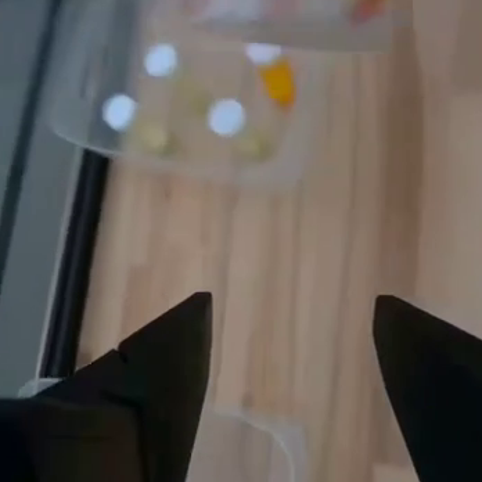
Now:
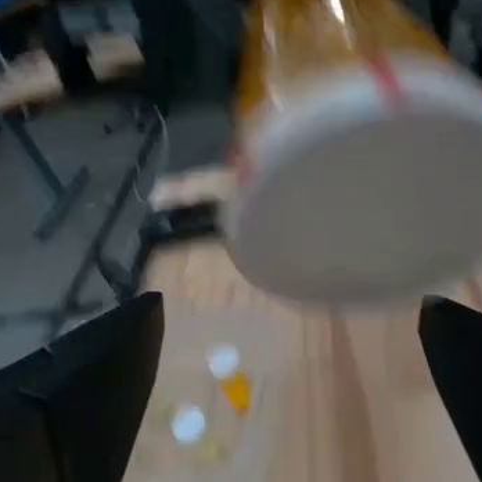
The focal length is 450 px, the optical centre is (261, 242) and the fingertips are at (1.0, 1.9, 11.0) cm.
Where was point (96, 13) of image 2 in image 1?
out of view
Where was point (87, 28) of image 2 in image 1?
out of view
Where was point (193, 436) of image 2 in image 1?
[232, 129]
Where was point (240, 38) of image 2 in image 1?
out of view
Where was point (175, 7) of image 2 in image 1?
out of view
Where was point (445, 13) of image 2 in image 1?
out of view
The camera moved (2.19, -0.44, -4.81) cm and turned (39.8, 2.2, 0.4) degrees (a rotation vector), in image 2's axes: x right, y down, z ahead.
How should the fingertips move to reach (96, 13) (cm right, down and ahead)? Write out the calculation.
Same point in image 1: out of view, so can't triangulate
Estimated depth ≈ 16.2 cm
Right of the camera = (x − centre x) × depth ÷ focal length = (96 − 261) × 16.2 ÷ 450 = -5.9 cm
Down from the camera = (y − centre y) × depth ÷ focal length = (13 − 242) × 16.2 ÷ 450 = -8.2 cm
Offset = (right, down, depth) − fingertips = (-5.9, -8.2, 16.2) − (1.0, 1.9, 11.0) = (-6.9, -10.1, 5.2) cm
Would the fingertips close on that exact spot? no
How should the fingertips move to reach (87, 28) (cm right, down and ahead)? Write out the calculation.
Same point in image 1: out of view, so can't triangulate
Estimated depth ≈ 16.7 cm
Right of the camera = (x − centre x) × depth ÷ focal length = (87 − 261) × 16.7 ÷ 450 = -6.5 cm
Down from the camera = (y − centre y) × depth ÷ focal length = (28 − 242) × 16.7 ÷ 450 = -7.9 cm
Offset = (right, down, depth) − fingertips = (-6.5, -7.9, 16.7) − (1.0, 1.9, 11.0) = (-7.5, -9.8, 5.7) cm
Would the fingertips close on that exact spot? no
